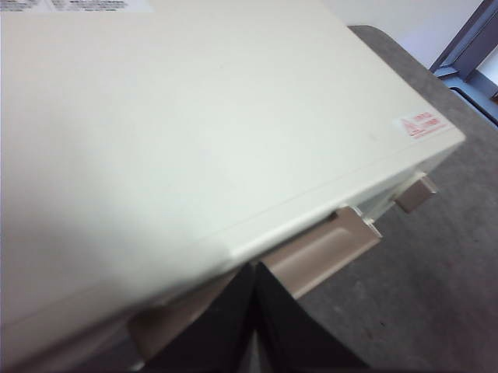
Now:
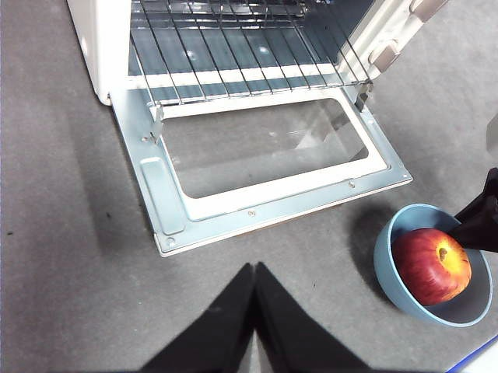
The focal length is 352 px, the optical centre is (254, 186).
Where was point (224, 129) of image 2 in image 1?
out of view
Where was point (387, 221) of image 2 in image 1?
out of view
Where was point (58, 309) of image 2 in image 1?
out of view
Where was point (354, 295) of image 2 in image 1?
out of view
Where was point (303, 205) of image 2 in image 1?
out of view
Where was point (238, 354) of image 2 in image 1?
on the gripper
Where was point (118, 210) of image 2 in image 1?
out of view
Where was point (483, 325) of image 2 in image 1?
out of view
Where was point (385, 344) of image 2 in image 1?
out of view
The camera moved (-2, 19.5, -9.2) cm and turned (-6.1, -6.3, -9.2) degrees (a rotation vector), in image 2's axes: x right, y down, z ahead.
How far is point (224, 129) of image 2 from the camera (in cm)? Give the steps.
Same point in image 1: out of view, so can't triangulate
Depth by eye ≈ 41.0 cm
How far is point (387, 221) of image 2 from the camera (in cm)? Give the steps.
Same point in image 1: out of view, so can't triangulate
Depth by eye ≈ 42.6 cm
